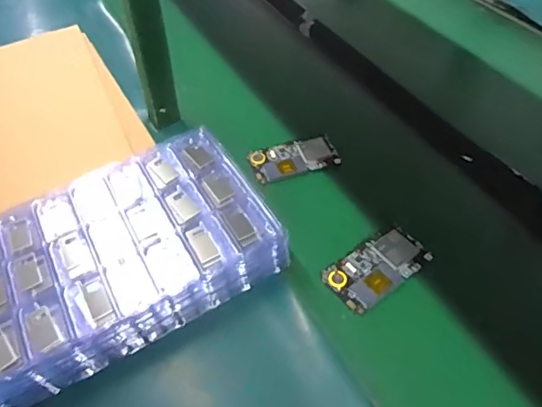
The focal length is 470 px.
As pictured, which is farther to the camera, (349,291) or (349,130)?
(349,130)

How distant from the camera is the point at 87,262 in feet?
1.676

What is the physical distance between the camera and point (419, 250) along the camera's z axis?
0.585 m

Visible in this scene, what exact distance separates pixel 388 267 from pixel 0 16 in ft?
3.367

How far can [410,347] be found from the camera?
0.634 metres

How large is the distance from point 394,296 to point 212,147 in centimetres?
31.5

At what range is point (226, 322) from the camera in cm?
53.3

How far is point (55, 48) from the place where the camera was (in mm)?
837

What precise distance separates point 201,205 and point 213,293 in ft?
0.334

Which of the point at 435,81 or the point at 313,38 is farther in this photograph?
the point at 435,81

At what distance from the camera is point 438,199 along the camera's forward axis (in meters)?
0.649

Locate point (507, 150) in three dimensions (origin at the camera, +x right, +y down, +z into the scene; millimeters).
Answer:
(397, -90, 838)

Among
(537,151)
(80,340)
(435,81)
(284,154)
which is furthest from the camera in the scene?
(435,81)

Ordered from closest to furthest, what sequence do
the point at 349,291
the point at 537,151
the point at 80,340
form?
1. the point at 80,340
2. the point at 349,291
3. the point at 537,151

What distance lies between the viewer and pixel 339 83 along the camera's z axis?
78.2 cm

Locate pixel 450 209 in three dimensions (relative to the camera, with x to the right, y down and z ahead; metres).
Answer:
(0.230, 0.007, 0.638)

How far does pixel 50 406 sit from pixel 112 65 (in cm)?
68.8

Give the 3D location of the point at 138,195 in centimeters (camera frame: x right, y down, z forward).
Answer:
(-16.3, -1.0, 57.2)

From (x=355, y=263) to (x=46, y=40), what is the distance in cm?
69.2

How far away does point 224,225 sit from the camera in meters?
0.529

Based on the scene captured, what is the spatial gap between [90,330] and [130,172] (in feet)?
0.669

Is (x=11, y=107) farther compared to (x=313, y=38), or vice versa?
(x=313, y=38)

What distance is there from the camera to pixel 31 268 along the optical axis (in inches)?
19.74
